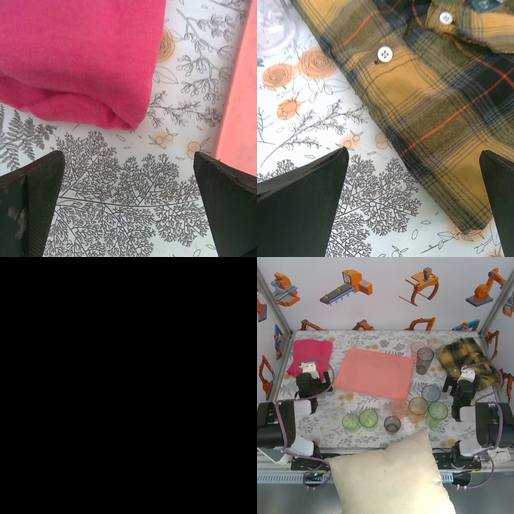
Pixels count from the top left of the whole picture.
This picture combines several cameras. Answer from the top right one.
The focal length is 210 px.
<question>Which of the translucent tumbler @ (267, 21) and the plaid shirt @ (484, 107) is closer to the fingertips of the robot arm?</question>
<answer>plaid shirt</answer>
